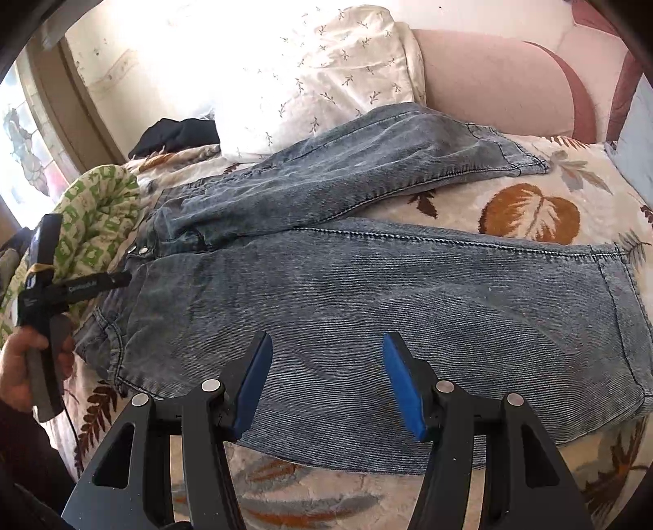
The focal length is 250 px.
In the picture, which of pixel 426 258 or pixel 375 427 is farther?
pixel 426 258

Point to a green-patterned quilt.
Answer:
[97, 212]

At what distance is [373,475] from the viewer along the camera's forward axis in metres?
0.101

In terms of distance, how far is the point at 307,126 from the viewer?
1.112ft

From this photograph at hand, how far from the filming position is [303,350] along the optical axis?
0.526 ft

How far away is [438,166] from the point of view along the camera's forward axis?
21.3 cm

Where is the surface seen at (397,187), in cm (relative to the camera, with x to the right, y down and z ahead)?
(6.6, -7.2, 22.1)

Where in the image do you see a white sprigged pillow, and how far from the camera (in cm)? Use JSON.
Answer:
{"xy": [318, 81], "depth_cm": 29.8}

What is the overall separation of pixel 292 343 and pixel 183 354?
0.097 metres

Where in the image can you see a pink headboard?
[489, 77]

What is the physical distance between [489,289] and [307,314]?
0.132 metres

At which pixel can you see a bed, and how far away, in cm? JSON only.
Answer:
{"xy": [530, 212], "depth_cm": 19.1}

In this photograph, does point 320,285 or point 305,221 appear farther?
point 305,221

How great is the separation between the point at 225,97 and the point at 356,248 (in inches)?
16.25

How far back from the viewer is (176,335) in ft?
0.608

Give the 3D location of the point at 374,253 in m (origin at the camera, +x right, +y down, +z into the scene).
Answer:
(0.038, -0.009, 0.197)

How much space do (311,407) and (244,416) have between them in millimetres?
73

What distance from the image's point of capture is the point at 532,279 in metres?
0.138

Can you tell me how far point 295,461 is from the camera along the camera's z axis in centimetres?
10.3

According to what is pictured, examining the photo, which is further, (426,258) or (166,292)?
(166,292)

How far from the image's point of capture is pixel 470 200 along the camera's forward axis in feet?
0.730
